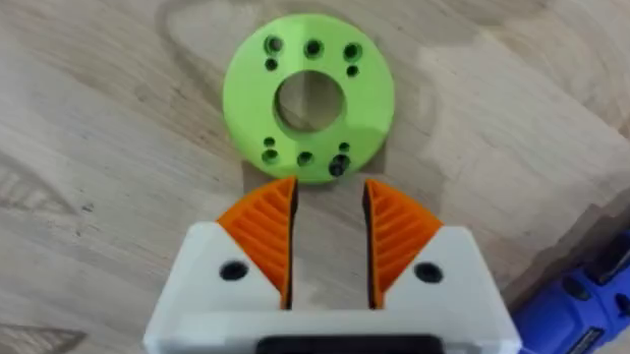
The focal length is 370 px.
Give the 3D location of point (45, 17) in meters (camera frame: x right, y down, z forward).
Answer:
(-0.132, -0.078, 0.182)

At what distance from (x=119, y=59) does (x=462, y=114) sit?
18.7cm

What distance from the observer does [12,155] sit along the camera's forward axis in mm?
214

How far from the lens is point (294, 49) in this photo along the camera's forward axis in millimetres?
173

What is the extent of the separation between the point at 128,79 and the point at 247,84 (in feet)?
0.223

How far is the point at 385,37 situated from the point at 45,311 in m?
0.289

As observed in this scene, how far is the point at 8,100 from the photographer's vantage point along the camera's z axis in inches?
7.88

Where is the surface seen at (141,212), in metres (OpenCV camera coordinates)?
(-0.107, 0.022, 0.232)

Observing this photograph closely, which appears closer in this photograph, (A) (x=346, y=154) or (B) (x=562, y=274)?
(A) (x=346, y=154)

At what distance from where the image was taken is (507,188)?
231 mm

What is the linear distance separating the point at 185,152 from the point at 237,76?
0.205 ft

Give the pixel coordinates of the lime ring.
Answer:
(308,99)

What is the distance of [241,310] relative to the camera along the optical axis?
0.100 meters

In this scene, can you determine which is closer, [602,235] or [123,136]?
[123,136]

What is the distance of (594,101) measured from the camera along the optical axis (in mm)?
207

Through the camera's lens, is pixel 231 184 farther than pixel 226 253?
Yes

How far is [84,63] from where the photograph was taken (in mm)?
192

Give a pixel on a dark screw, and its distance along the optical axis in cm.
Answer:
(337,167), 20.1 cm

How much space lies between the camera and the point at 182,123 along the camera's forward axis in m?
0.208
